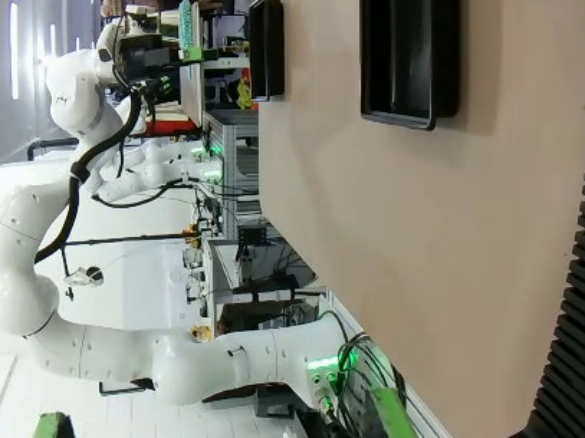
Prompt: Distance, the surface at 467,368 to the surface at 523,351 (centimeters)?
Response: 7 cm

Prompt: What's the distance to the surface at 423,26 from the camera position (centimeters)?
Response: 42 cm

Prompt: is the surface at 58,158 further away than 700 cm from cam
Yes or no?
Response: No

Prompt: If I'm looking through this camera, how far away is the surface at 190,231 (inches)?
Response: 116 in

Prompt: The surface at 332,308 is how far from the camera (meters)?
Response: 1.11 m

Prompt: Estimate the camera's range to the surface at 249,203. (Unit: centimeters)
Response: 274 cm

